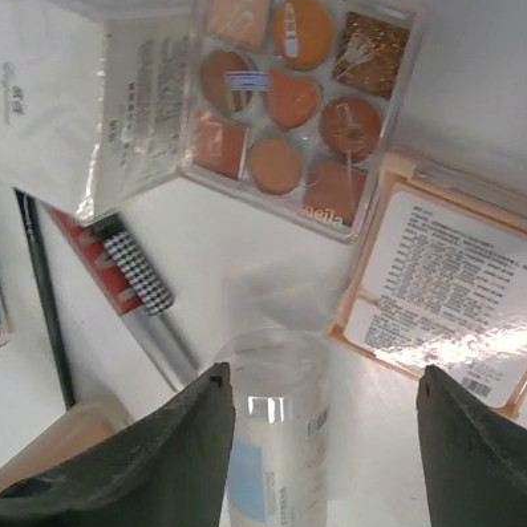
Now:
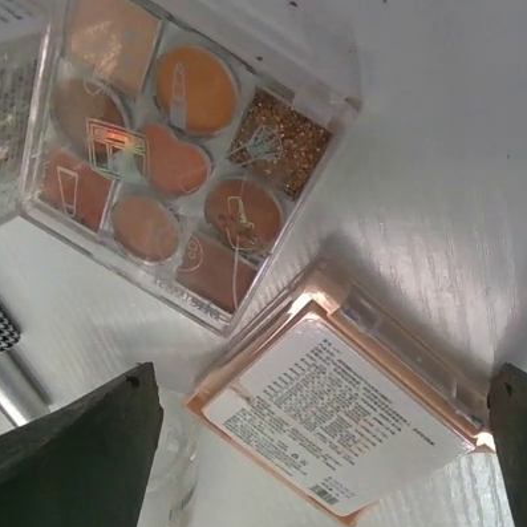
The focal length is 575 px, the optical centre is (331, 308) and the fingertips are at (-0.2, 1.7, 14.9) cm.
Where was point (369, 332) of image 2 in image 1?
[450, 184]
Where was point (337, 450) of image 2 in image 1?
[468, 325]
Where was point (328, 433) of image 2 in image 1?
[452, 309]
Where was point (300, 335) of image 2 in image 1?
[395, 211]
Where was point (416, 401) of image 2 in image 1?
[513, 235]
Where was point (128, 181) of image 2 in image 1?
[258, 127]
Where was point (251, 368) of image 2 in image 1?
[368, 267]
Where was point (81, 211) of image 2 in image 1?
[224, 166]
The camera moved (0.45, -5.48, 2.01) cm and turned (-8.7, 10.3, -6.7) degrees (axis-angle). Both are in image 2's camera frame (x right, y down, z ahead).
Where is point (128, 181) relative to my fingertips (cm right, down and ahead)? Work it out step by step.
Same point in image 1: (258, 127)
Lens distortion: small
Without the rotation = (258, 127) rotated by (8.7, -10.3, 6.7) degrees = (171, 1)
Parallax in y = 1 - 181 = -180 px
Pixels from centre = 1 - 308 = -307 px
Depth = (focal length · move down - pixels from centre · move ahead) / parallax = (575 · (-5.48) - (-307) · 2.01) / (-180) = (-3151 - (-617.07)) / (-180) = -2533.93 / (-180) = 14.1 cm
Right of the camera = (x - centre x) · depth / focal length = (128 - 331) · 14.1 / 575 = -5.0 cm
Down from the camera = (y - centre y) · depth / focal length = (181 - 308) · 14.1 / 575 = -3.1 cm
From the fingertips = (right, down, depth) - fingertips = (-5.0, -3.1, 14.1) - (-0.2, 1.7, 14.9) = (-4.8, -4.8, -0.8) cm
Would the fingertips close on that exact spot? no
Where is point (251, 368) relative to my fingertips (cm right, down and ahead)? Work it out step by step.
Same point in image 1: (368, 267)
Lens distortion: small
Without the rotation = (368, 267) rotated by (8.7, -10.3, 6.7) degrees = (274, 176)
Parallax in y = 176 - 368 = -192 px
Pixels from centre = 176 - 308 = -132 px
Depth = (focal length · move down - pixels from centre · move ahead) / parallax = (575 · (-5.48) - (-132) · 2.01) / (-192) = (-3151 - (-265.32)) / (-192) = -2885.68 / (-192) = 15.0 cm
Right of the camera = (x - centre x) · depth / focal length = (251 - 331) · 15.0 / 575 = -2.1 cm
Down from the camera = (y - centre y) · depth / focal length = (368 - 308) · 15.0 / 575 = 1.6 cm
From the fingertips = (right, down, depth) - fingertips = (-2.1, 1.6, 15.0) - (-0.2, 1.7, 14.9) = (-1.9, -0.1, 0.1) cm
Would the fingertips close on that exact spot? yes
